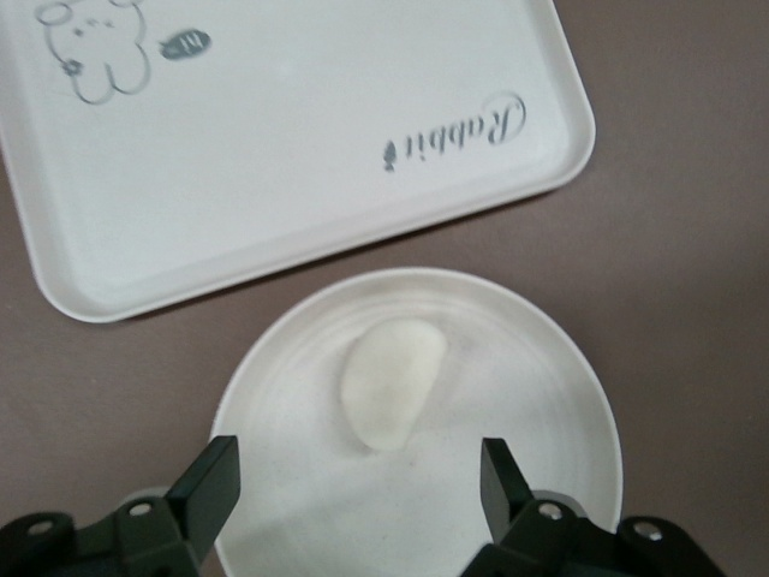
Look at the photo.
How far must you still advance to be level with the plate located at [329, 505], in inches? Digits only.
2.5

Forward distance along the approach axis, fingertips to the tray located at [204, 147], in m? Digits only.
0.100

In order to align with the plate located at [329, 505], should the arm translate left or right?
left

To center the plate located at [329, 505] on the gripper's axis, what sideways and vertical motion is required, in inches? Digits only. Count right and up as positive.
-0.7, -1.9

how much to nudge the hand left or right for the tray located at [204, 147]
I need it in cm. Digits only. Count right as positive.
-9.0

